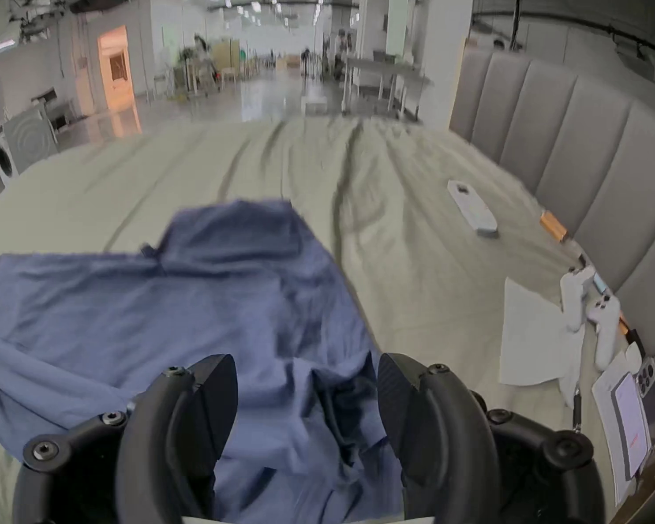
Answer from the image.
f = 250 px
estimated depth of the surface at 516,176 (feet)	1.7
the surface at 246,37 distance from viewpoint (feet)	14.1
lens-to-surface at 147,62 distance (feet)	12.4
